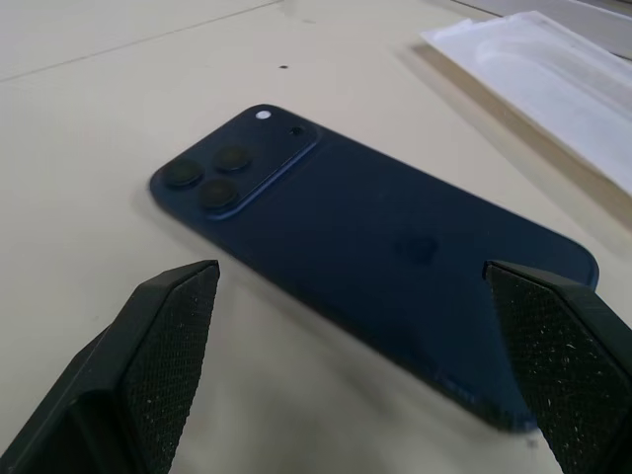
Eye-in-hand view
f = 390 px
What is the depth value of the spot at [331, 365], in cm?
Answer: 12.2 centimetres
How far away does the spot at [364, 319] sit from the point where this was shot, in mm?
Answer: 124 millimetres
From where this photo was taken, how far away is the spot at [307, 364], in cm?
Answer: 12.1 centimetres
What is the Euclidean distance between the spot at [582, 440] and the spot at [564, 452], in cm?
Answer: 0.7 centimetres
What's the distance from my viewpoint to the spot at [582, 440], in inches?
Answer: 2.5 inches
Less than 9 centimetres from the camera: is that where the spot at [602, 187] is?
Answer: no
